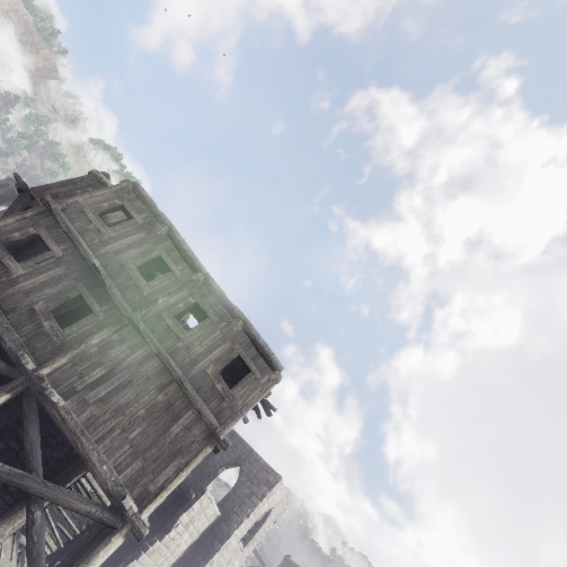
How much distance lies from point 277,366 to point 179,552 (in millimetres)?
18042

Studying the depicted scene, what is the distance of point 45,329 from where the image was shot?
10525mm

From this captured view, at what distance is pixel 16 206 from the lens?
13.6m

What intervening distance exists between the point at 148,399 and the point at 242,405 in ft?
9.42

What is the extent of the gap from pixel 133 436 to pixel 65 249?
20.0 ft

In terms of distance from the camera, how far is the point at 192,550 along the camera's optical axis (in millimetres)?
24116

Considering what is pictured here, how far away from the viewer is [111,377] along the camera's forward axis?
35.0 ft

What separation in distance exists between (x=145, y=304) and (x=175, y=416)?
360cm

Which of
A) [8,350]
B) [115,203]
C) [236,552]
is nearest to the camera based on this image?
[8,350]

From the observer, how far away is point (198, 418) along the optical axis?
1117 centimetres

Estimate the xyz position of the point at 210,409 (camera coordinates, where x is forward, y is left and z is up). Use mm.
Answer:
(11444, 2278, -3886)

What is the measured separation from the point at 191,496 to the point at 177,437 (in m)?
13.9

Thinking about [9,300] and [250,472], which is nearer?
[9,300]

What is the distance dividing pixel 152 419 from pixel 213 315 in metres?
3.66

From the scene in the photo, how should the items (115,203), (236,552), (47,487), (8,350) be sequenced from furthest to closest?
(236,552)
(115,203)
(8,350)
(47,487)

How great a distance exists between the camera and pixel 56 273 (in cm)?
1121

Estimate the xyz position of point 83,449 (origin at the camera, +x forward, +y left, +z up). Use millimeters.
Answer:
(9763, 5195, -4287)

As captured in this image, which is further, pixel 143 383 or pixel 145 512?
pixel 143 383

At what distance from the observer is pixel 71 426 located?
9827mm

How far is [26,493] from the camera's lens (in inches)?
363

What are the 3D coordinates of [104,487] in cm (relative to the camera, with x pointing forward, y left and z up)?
(967, 461, -522)

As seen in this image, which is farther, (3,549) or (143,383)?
(3,549)

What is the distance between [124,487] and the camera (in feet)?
32.3
